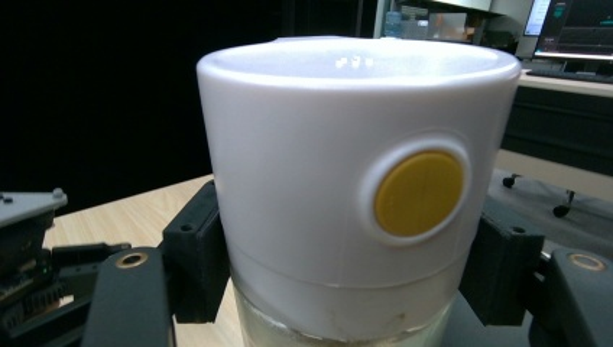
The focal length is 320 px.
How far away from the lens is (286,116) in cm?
4.0

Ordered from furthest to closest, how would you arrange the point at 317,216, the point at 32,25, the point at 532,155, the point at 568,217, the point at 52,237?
the point at 568,217, the point at 532,155, the point at 32,25, the point at 52,237, the point at 317,216

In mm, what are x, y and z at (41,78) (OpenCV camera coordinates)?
(-807, -288, 951)

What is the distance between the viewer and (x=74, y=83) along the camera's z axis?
3.316 ft

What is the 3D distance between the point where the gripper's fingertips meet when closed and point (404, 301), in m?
0.06

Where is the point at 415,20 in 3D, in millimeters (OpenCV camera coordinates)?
(1783, -2478, 5086)

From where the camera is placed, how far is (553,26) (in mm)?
1511

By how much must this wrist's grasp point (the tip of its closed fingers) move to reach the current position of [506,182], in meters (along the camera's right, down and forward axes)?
(1.317, 0.057, 1.952)

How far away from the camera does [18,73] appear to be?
91.1 cm

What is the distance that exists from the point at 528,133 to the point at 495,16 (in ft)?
14.98

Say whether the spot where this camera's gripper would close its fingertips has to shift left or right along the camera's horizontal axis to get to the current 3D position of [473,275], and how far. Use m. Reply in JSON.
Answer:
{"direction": "right", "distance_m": 0.032}

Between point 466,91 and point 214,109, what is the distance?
0.04m

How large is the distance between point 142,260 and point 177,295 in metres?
0.01

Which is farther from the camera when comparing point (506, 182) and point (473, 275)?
point (506, 182)

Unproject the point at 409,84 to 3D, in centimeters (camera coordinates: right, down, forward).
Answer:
(1.2, -1.1, 3.8)

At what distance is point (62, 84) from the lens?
39.05 inches

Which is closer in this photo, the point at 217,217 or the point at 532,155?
the point at 217,217

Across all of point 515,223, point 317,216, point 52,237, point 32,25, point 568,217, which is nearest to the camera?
point 317,216

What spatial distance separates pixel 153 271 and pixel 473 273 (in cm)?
7.3

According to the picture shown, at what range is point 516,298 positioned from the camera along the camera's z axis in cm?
7.1

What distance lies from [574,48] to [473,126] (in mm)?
1978

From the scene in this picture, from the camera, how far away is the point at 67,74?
39.10 inches

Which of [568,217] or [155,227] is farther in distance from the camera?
[568,217]

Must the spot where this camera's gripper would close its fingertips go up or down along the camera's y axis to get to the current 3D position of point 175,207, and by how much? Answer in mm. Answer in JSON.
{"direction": "down", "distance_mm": 48}

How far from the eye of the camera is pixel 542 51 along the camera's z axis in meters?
1.55

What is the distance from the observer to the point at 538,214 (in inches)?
68.32

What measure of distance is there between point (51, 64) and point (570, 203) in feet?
8.40
